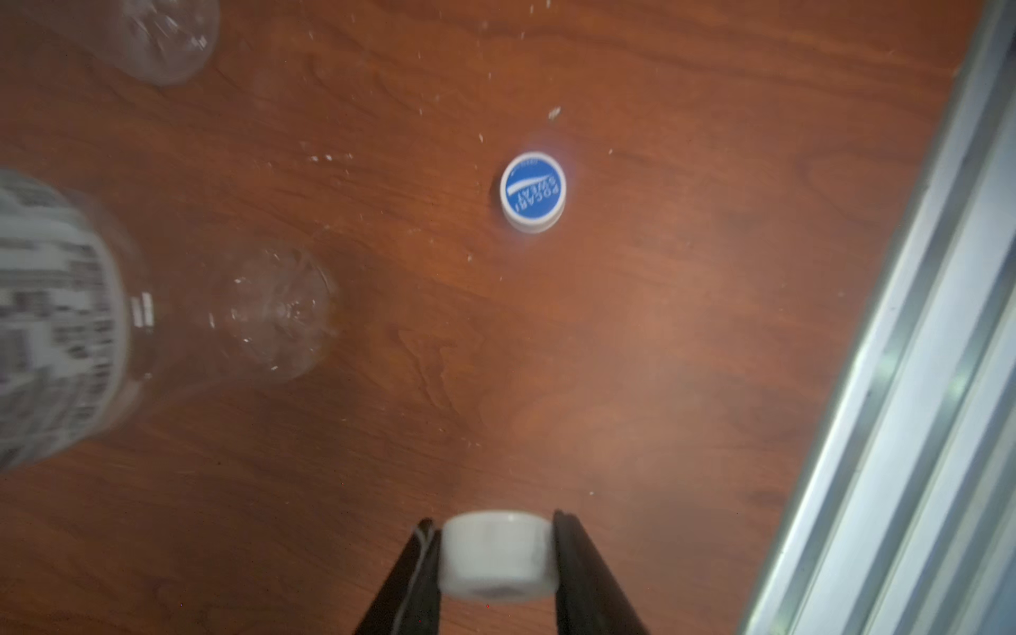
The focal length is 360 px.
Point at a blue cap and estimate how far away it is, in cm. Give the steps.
Pixel: (532, 189)
Edge pixels: (498, 192), (567, 192)
Size in the image = 567 − 498 = 69 px
Actual size ≈ 3.2 cm
Depth = focal length × actual size ÷ size in the image = 360 × 3.2 ÷ 69 = 16.7 cm
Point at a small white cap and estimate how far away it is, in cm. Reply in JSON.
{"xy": [498, 554], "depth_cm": 7.9}
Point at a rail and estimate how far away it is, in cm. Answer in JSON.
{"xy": [906, 385], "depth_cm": 16.4}
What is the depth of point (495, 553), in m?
0.079
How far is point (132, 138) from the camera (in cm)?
19.8
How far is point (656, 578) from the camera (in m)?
0.182
